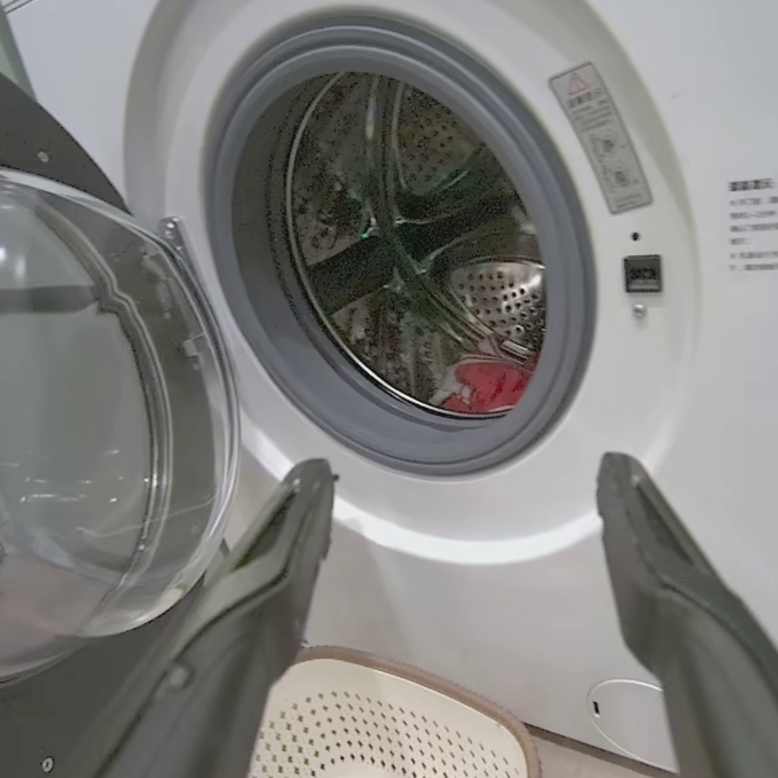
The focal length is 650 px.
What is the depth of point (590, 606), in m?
0.512
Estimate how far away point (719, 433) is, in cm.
38.9
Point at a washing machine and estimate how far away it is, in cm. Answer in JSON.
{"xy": [469, 104], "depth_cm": 37.9}
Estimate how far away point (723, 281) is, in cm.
34.5
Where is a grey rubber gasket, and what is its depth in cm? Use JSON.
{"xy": [411, 439], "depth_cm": 56.6}
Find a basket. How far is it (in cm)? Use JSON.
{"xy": [392, 769], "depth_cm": 62.0}
